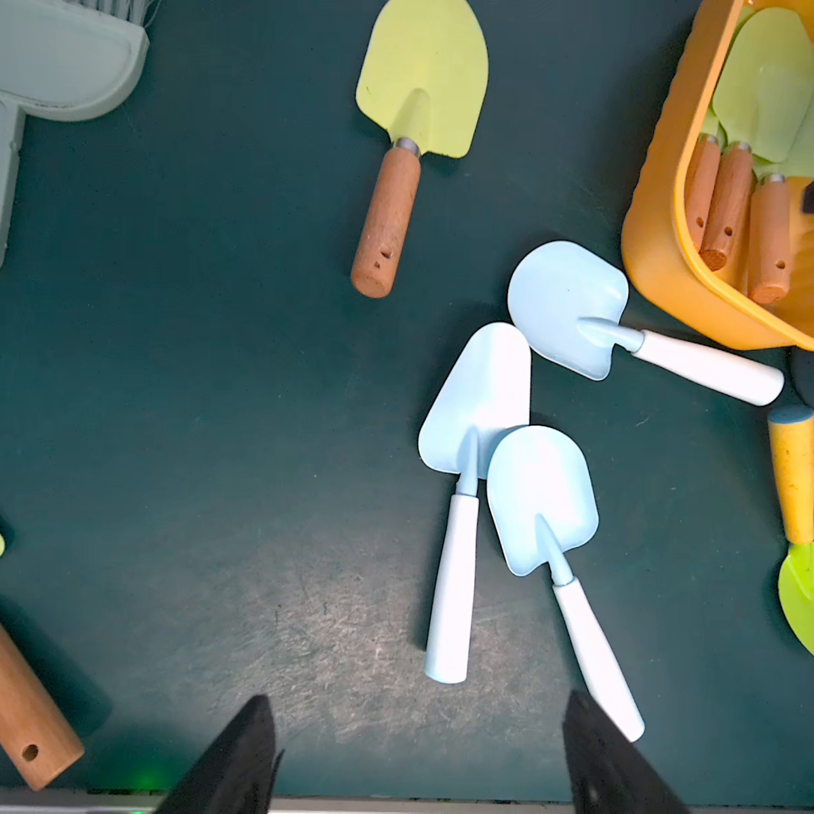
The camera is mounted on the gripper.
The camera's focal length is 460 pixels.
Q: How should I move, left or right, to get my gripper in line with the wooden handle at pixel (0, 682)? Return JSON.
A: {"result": "left"}
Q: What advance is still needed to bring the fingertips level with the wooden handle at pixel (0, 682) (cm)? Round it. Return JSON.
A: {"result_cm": 8}
